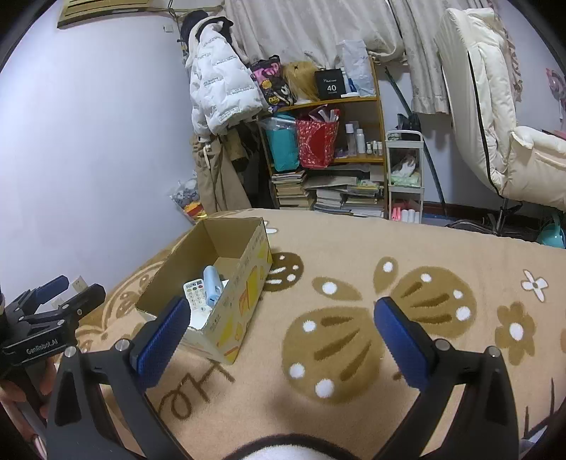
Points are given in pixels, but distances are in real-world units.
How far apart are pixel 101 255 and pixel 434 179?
210.1 centimetres

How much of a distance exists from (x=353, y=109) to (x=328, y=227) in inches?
37.13

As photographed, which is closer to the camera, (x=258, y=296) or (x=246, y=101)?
(x=258, y=296)

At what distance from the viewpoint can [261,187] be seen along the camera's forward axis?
1452mm

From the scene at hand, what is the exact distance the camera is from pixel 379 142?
1.028 metres

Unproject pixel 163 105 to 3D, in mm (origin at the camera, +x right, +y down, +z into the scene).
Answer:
(-823, -904, 1158)

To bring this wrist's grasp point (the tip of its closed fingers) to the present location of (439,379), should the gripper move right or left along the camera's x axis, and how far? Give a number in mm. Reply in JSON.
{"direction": "right", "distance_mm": 50}

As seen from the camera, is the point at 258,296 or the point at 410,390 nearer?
the point at 410,390

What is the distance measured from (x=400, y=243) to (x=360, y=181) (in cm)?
82.4

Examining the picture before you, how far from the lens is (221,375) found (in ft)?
0.878

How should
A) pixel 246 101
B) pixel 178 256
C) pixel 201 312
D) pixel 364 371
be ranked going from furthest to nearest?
pixel 246 101 > pixel 178 256 > pixel 201 312 > pixel 364 371

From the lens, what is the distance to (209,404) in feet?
0.737

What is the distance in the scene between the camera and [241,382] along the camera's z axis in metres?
0.255

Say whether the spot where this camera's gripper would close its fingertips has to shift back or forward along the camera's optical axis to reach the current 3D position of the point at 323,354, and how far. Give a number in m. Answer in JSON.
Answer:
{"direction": "forward", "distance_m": 0.145}

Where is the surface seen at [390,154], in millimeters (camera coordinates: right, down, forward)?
(550, -413, 956)

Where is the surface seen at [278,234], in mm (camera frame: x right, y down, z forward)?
(-8, -3, 565)

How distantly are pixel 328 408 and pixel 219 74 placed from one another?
120.3 centimetres

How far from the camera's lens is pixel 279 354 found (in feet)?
0.940

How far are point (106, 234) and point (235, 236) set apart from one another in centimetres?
108.7

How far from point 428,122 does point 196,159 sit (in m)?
1.428

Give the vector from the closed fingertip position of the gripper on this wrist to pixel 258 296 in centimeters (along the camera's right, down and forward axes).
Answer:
(-4.3, 7.6, 25.8)

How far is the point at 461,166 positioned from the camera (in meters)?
0.954

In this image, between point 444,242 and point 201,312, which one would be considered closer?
point 201,312

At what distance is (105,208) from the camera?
97.5 centimetres

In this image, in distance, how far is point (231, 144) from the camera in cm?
123.7

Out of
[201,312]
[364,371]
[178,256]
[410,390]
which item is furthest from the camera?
[178,256]

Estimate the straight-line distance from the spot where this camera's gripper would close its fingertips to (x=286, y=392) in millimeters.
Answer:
200
